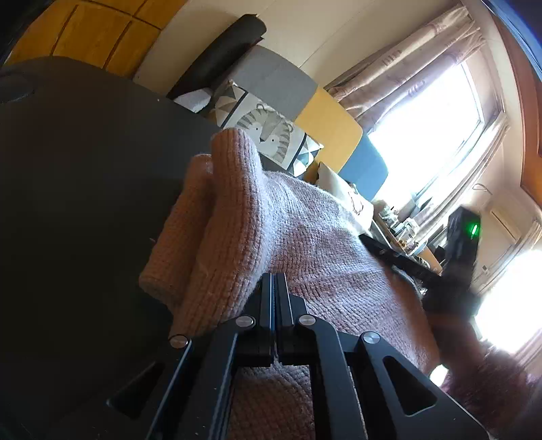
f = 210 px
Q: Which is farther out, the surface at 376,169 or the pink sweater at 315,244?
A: The surface at 376,169.
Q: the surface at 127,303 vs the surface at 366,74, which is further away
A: The surface at 366,74.
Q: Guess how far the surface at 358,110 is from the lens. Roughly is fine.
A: About 102 centimetres.
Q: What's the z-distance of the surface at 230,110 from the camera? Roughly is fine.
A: About 71 centimetres.
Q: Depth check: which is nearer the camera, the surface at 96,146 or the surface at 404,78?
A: The surface at 96,146.
